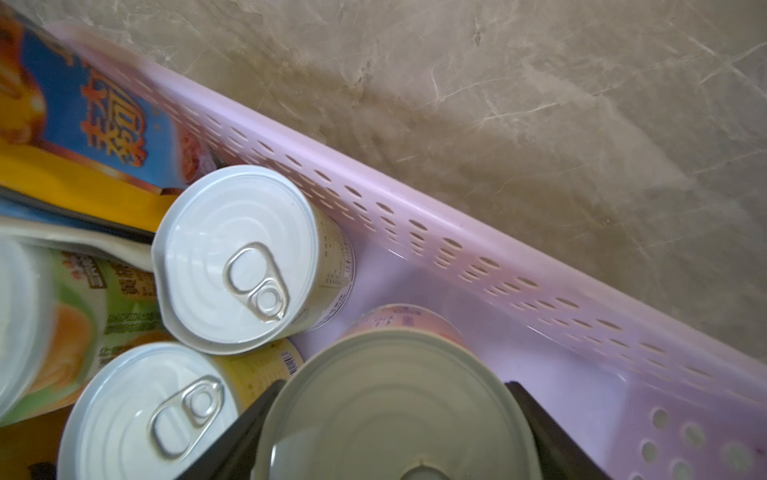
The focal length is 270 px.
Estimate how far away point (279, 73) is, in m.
0.208
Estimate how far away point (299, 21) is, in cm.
21.6
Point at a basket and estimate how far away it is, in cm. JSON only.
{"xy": [656, 397], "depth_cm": 12.8}
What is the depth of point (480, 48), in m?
0.198
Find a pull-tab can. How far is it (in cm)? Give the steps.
Pixel: (254, 257)
Edges: (220, 169), (275, 339)
Span in pixels = √((275 − 220)² + (339 − 169)²) = 179 px
True span ≈ 7.6 cm
Depth = focal length × true span / span in pixels = 270 × 7.6 / 179 = 11.5 cm
